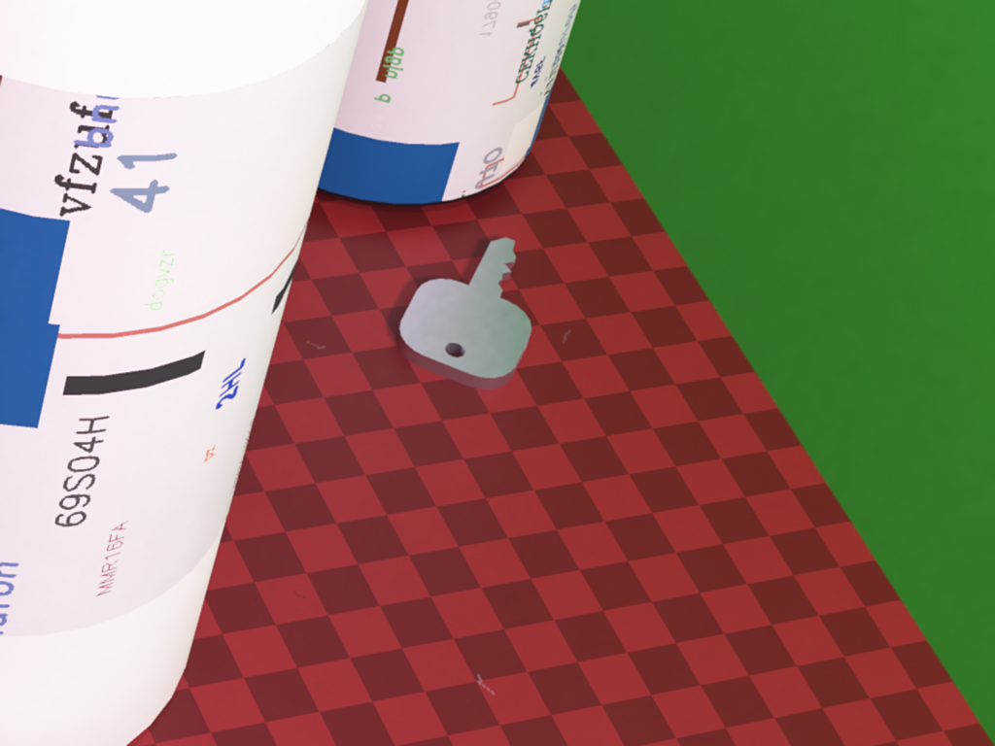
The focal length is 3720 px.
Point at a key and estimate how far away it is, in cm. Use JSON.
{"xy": [467, 324], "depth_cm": 73.2}
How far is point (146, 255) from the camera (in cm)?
54.3
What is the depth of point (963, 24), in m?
0.92
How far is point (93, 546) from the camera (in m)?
0.59
